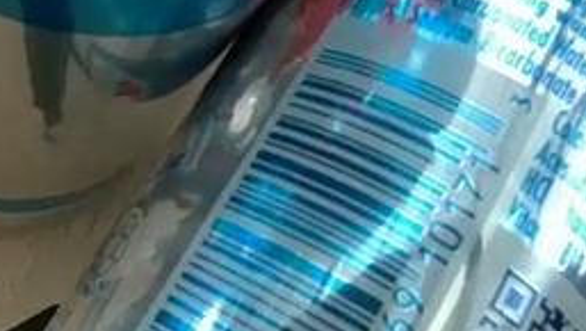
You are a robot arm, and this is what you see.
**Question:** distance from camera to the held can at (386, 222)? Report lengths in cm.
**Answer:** around 7.0 cm

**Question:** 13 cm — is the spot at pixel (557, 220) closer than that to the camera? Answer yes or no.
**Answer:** yes

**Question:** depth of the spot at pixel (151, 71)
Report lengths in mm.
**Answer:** around 80 mm

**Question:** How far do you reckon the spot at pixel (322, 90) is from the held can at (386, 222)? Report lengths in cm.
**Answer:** around 1.5 cm

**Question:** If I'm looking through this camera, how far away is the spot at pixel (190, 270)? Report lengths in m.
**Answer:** around 0.070 m

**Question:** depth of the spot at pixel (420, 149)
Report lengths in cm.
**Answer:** around 7.2 cm

